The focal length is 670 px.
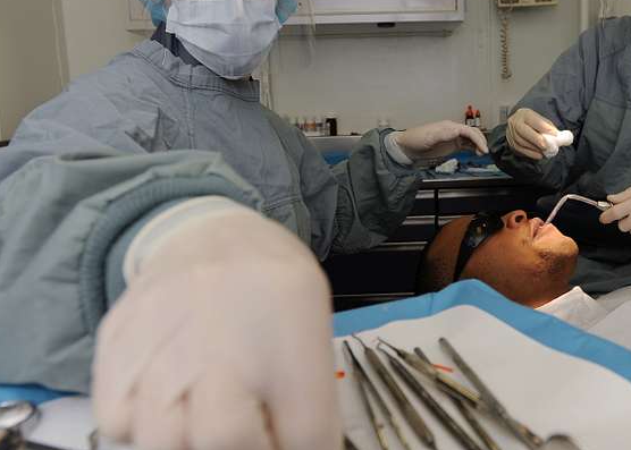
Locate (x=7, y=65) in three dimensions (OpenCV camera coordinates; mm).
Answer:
(-1204, -636, 2852)

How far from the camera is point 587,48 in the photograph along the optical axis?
1.81 m

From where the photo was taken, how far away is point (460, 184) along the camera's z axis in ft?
8.35

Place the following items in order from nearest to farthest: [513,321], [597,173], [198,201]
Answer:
[198,201]
[513,321]
[597,173]

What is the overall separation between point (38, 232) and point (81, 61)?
2912mm

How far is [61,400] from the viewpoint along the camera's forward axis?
719mm

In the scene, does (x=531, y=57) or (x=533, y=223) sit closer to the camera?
(x=533, y=223)

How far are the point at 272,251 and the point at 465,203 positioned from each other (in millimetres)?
2186

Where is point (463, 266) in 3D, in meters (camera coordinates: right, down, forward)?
(0.29, 0.08, 1.27)

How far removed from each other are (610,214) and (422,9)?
1728mm

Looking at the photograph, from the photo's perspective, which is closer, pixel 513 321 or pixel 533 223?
pixel 513 321

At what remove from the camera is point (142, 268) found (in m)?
0.53

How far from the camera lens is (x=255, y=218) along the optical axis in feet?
1.77

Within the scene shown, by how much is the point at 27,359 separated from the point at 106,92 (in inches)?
23.2

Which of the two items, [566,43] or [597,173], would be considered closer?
[597,173]

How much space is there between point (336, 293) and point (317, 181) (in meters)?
1.17

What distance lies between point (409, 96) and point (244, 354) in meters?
2.86

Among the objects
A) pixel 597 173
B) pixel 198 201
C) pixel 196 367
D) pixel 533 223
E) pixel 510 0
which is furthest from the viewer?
pixel 510 0

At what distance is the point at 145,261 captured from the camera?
21.0 inches

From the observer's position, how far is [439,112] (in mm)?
3172

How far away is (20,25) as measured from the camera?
9.71ft

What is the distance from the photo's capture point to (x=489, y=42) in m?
3.09

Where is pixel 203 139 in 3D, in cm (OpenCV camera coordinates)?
(-20, -16, 127)
